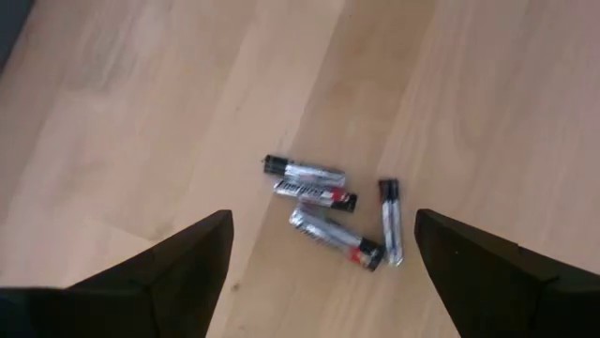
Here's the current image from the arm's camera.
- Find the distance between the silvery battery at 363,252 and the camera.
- 150 mm
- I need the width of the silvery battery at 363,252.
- 11 mm
